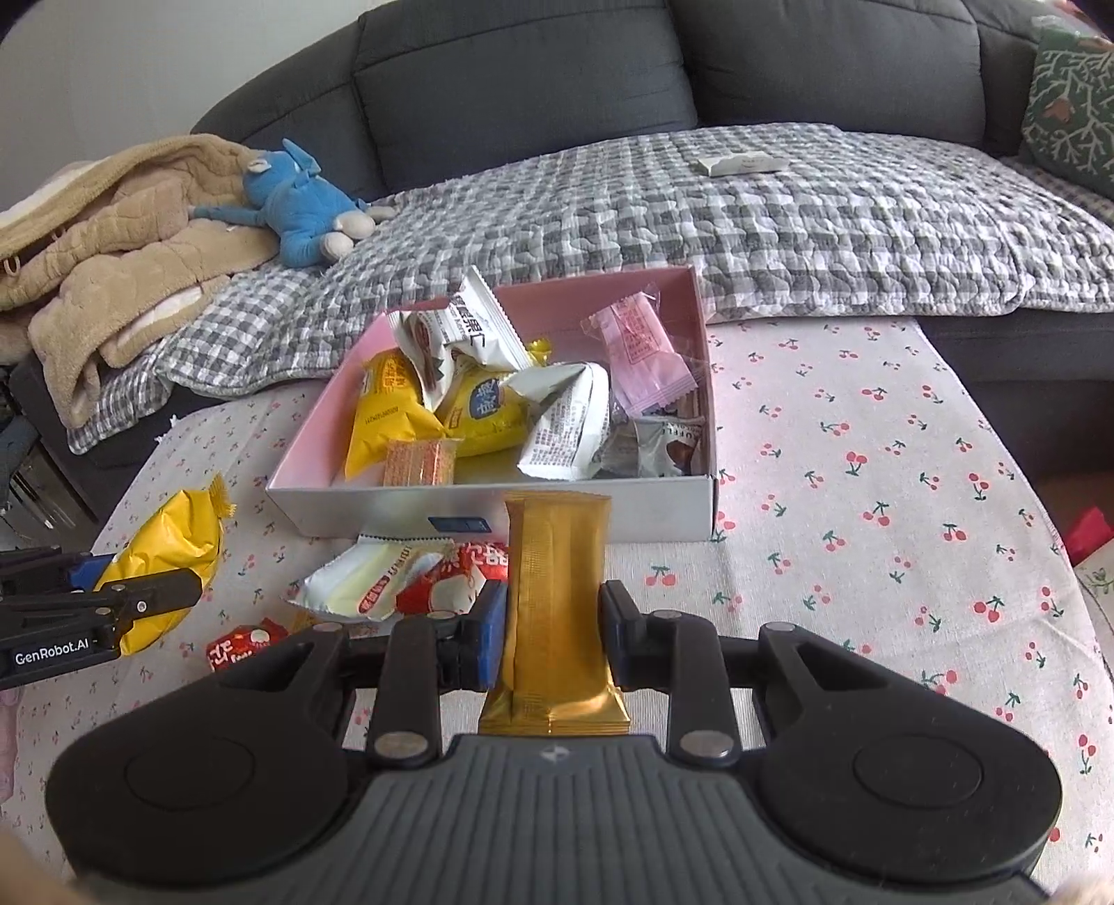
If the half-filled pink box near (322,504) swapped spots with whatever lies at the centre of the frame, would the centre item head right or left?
Left.
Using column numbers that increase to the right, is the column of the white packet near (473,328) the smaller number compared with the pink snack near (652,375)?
Yes.
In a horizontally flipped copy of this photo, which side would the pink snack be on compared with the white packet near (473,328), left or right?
Left.
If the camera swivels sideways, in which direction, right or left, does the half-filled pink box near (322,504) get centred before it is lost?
Left.
